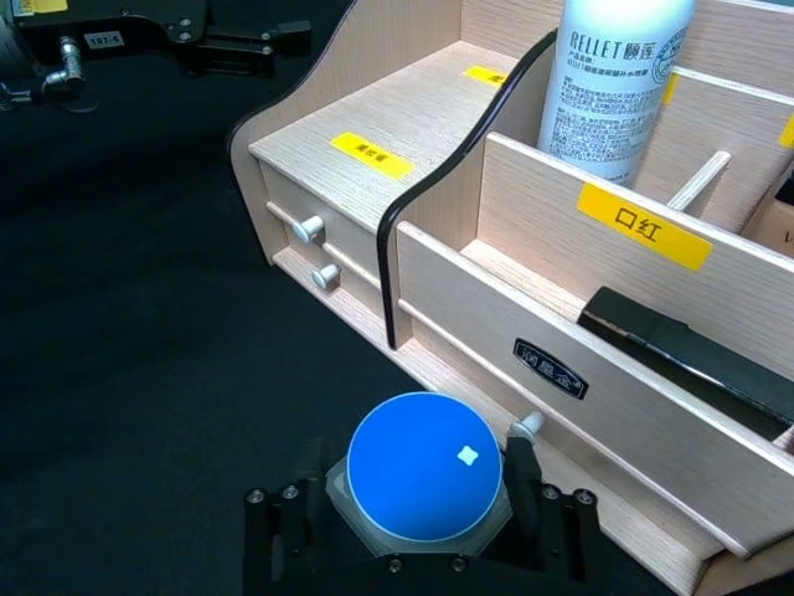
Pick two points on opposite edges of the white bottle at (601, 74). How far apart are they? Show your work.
Actual span: about 4.3 cm
Edge pixels: (554, 59), (663, 94)
Apparent span = sqrt((663 - 554)^2 + (94 - 59)^2) = 114 px
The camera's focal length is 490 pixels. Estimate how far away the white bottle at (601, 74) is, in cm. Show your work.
Depth = focal length * actual span / apparent span = 490 * 4.3 / 114 = 18.5 cm
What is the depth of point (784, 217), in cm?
16.9
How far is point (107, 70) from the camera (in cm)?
52.4
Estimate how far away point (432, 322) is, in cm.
22.2
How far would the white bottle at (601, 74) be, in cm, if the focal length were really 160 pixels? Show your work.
Depth = focal length * actual span / apparent span = 160 * 4.3 / 114 = 6.0 cm
